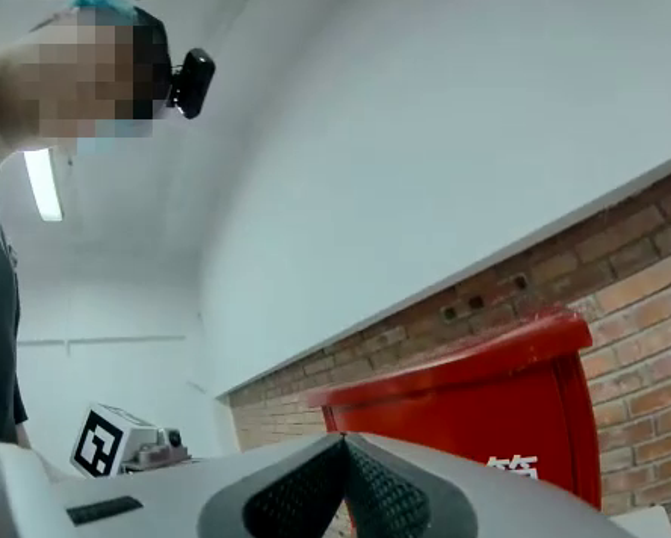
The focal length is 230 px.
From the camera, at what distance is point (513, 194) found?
37.9 cm

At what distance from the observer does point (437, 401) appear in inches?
6.95

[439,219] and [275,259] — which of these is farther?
[275,259]

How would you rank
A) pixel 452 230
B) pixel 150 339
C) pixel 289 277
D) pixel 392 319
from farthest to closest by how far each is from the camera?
pixel 150 339 → pixel 289 277 → pixel 392 319 → pixel 452 230

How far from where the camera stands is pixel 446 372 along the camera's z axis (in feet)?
0.566

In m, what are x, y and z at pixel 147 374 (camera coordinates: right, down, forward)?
(-1.947, 0.962, 1.794)

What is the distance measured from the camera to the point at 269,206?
118.0cm

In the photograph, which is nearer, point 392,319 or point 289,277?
point 392,319

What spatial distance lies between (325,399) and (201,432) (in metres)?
2.426

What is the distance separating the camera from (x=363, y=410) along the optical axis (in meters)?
0.243

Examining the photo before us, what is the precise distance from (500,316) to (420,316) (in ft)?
0.746

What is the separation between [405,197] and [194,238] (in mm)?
2608

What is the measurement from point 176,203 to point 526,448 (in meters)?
2.628

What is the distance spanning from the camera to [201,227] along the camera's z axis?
236.8 cm

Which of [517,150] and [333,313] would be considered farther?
[333,313]

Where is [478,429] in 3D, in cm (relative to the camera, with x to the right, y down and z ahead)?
(12.3, 13.1, 14.2)

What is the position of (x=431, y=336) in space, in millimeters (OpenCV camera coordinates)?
(277, 186, 603)

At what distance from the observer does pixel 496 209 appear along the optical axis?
40.2 centimetres

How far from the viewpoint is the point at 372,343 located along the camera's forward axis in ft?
2.492

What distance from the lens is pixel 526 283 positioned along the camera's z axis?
17.42 inches

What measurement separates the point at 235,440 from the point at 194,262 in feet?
7.284

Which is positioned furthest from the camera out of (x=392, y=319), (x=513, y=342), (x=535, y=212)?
(x=392, y=319)

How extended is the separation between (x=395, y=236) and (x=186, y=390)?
2.533 meters
